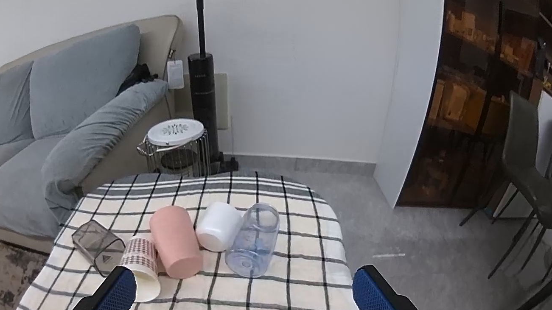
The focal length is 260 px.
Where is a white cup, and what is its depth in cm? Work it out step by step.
Pixel: (219, 226)
Endpoints: (205, 249), (229, 204)
Apparent span = sqrt((229 - 205)**2 + (249 - 204)**2) = 51 px
Physical span ~ 8.4 cm
Distance = focal length * physical span / apparent span = 260 * 8.4 / 51 = 42.8 cm
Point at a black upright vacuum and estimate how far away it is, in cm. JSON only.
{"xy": [202, 80], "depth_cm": 101.2}
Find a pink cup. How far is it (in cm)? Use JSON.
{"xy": [173, 241], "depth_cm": 37.8}
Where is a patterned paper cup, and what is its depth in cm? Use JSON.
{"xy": [143, 262], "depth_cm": 34.4}
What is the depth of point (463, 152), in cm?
107.0
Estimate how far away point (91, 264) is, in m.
0.397
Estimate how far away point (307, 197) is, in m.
0.553
